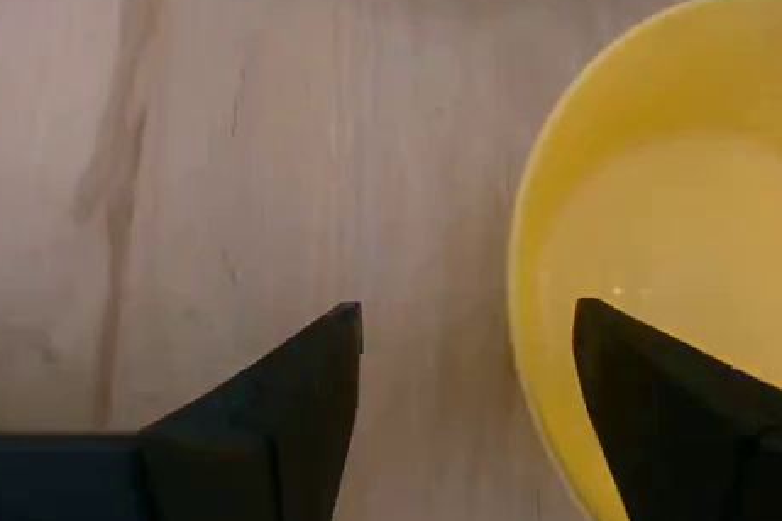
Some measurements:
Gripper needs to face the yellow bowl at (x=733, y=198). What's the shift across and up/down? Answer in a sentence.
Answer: Getting the TCP in line with the yellow bowl takes 7 centimetres right and 1 centimetre up.
